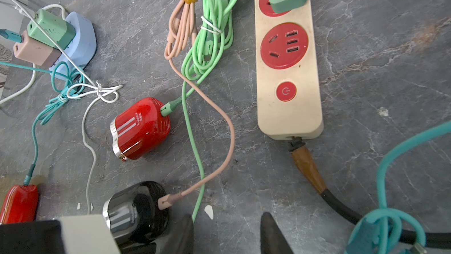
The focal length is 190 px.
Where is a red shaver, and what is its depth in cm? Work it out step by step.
Position in the image: (140, 128)
Endpoints: (127, 110), (151, 149)
Apparent size = √((151 - 127)² + (149 - 110)²) = 46 px
Actual size ≈ 5.0 cm
Depth = focal length × actual size / apparent size = 190 × 5.0 / 46 = 20.7 cm
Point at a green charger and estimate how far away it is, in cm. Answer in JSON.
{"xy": [58, 28], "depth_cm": 30.0}
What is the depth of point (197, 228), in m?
0.187
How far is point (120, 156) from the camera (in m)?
0.208
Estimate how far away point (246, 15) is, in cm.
21.0
